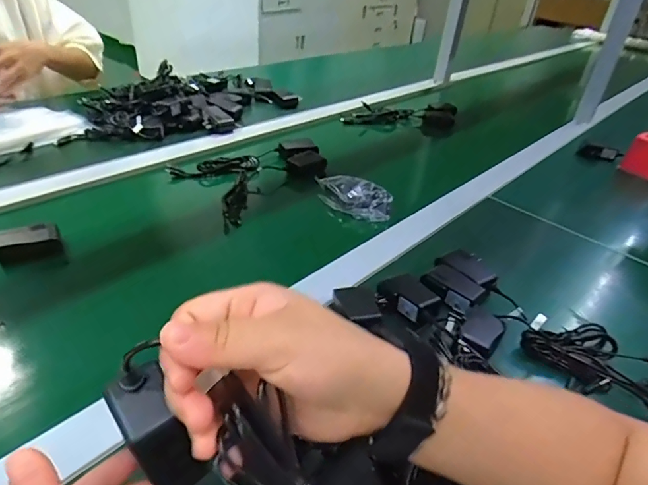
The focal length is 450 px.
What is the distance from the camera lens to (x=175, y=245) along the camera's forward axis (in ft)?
2.795

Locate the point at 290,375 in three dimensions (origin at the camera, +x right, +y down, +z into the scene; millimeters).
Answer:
(-14, 57, 191)

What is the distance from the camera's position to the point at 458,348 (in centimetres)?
45.7

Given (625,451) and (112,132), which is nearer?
(625,451)

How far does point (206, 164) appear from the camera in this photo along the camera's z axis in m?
0.815

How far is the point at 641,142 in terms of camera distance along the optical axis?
96.6cm

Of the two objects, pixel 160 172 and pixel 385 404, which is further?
pixel 160 172

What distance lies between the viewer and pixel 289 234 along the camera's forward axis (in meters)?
0.914

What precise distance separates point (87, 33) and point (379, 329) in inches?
41.51

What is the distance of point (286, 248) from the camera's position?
3.038 ft

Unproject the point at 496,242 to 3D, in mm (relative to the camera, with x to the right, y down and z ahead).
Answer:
(294, 1, 767)

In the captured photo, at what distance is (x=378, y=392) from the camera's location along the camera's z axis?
206 millimetres

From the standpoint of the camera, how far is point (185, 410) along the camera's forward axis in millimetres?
187

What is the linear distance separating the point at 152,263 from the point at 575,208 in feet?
2.903

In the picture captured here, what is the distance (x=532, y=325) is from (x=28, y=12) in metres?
1.215

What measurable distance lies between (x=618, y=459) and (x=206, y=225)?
2.389 feet

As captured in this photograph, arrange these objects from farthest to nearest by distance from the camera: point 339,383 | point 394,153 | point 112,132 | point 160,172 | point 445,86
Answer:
1. point 445,86
2. point 394,153
3. point 112,132
4. point 160,172
5. point 339,383

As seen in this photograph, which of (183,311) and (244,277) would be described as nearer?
(183,311)

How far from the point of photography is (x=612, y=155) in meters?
1.027

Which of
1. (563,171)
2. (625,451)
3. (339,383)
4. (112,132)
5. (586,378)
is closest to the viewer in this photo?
(339,383)

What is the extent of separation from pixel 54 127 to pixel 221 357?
888 millimetres

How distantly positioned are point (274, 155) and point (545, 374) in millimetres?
613

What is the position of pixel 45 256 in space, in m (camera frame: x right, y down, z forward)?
(-0.371, 0.019, 0.601)
